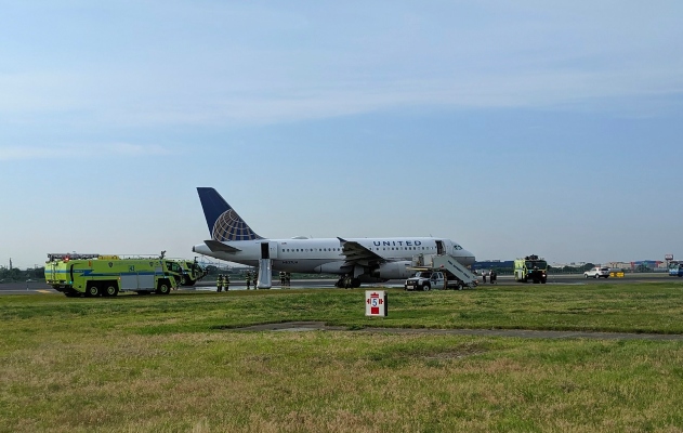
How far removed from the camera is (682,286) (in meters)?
50.7

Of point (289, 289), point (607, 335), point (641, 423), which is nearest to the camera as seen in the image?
point (641, 423)

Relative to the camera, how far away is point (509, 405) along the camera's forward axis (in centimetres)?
1012

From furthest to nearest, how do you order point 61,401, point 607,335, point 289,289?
point 289,289 > point 607,335 > point 61,401

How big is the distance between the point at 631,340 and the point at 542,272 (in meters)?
49.3

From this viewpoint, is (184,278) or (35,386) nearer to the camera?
(35,386)

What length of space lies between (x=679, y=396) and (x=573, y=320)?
43.1 feet

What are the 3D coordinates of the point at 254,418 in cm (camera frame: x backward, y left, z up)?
(-961, 112, -261)

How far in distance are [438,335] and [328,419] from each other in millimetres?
10454

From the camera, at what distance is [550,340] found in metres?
17.9

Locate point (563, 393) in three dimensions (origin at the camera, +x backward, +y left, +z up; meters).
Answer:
(-10.81, -3.23, -2.57)

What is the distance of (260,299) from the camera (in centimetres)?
3888

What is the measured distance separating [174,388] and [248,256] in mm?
48304

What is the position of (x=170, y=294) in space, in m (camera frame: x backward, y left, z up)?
(-48.97, 11.26, -5.17)

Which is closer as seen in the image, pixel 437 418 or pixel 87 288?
pixel 437 418

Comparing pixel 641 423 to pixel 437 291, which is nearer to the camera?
pixel 641 423

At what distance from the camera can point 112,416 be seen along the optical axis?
10273 millimetres

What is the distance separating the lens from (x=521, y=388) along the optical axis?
36.9ft

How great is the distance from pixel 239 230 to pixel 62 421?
171 ft

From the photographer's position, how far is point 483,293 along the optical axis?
42531mm

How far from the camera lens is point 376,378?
495 inches

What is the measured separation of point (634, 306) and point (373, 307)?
11155mm

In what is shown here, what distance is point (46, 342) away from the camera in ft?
64.6
